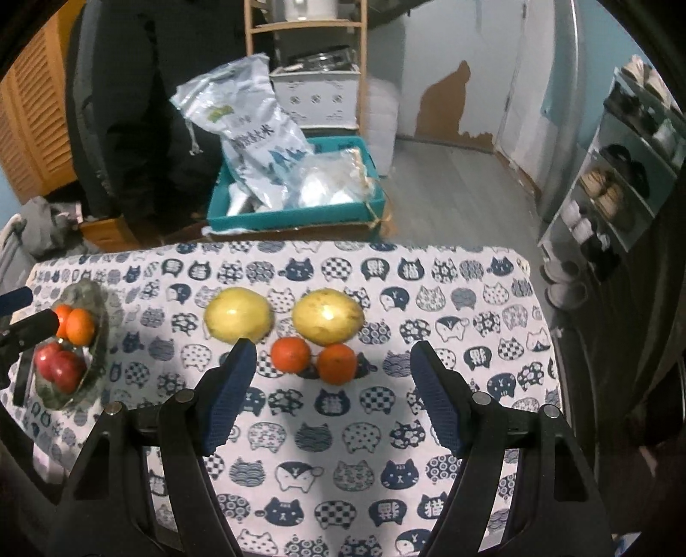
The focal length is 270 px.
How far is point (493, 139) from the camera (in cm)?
133.4
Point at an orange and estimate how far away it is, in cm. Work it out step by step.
Location: (291, 354)
Edge pixels: (270, 354), (311, 354)
Size in pixels = 311 − 270 = 41 px
Physical size ≈ 4.4 cm
Distance = focal length × physical size / size in pixels = 270 × 4.4 / 41 = 29.0 cm
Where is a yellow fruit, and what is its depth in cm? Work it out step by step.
Location: (327, 316)
Edge pixels: (300, 299), (353, 335)
Size in pixels = √((353 − 300)² + (335 − 299)²) = 64 px
Physical size ≈ 7.1 cm
Distance = focal length × physical size / size in pixels = 270 × 7.1 / 64 = 30.0 cm
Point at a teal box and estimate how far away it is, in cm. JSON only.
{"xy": [346, 211], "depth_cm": 48.7}
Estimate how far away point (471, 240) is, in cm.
93.4
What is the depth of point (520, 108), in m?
1.022
